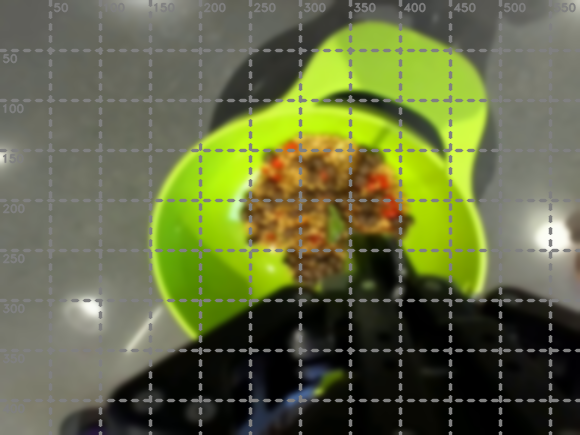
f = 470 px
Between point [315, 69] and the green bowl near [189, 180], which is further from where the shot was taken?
green bowl near [189, 180]

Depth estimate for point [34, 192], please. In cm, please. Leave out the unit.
38.1

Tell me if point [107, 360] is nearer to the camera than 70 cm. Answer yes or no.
Yes

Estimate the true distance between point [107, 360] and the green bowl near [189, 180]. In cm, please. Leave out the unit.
26.8

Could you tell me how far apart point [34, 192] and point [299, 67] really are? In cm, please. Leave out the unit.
24.1

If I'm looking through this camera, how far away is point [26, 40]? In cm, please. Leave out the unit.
32.3

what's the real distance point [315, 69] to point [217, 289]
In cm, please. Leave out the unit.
17.9

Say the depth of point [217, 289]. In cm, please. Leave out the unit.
33.5

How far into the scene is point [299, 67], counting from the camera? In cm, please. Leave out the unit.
30.0

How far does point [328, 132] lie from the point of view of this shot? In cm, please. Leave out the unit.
30.4

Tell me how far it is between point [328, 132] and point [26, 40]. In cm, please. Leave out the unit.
21.8

